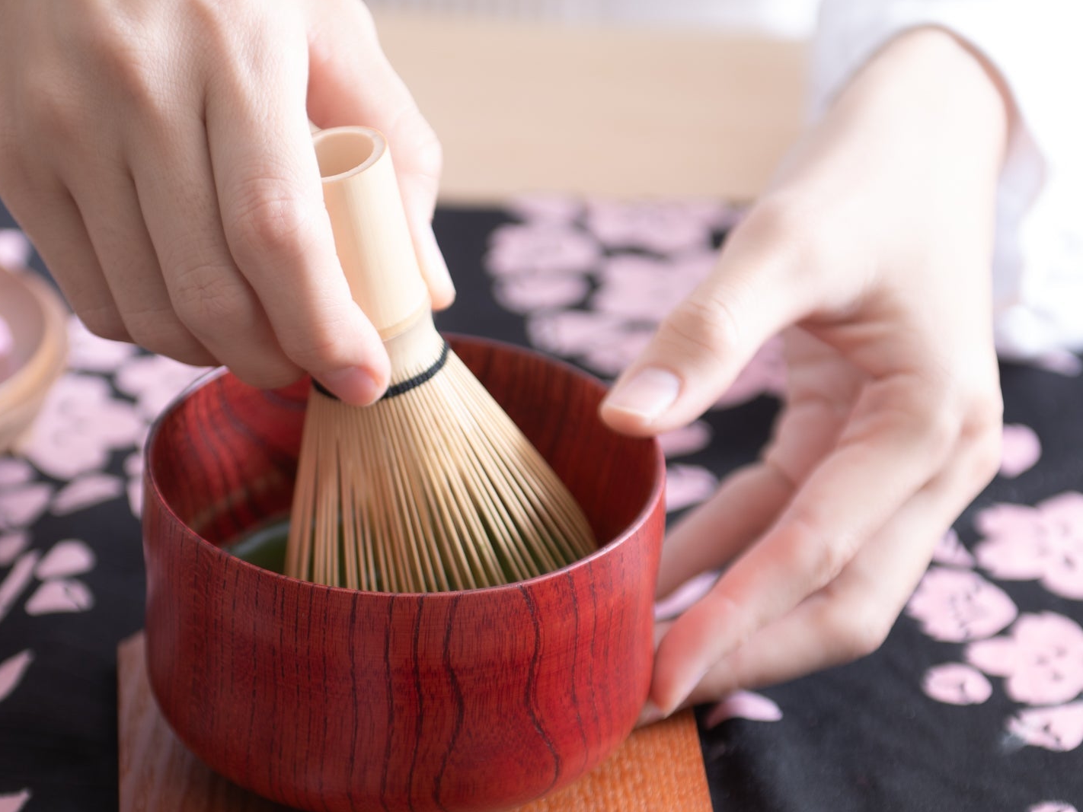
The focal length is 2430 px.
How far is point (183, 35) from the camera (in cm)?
52.3
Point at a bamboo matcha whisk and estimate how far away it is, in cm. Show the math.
Pixel: (417, 434)
Edge pixels: (335, 133), (454, 585)
Size in pixels = √((454 − 335)² + (585 − 133)²) = 467 px
True size ≈ 10.7 cm
Depth = focal length × true size ÷ size in pixels = 2430 × 10.7 ÷ 467 = 55.7 cm
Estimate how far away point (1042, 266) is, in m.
0.729
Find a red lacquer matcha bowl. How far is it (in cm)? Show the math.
Pixel: (394, 652)
Edge pixels: (148, 606), (650, 629)
Size in pixels = √((650 − 148)² + (629 − 606)²) = 503 px
True size ≈ 11.1 cm
Depth = focal length × true size ÷ size in pixels = 2430 × 11.1 ÷ 503 = 53.6 cm
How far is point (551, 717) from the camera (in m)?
0.537
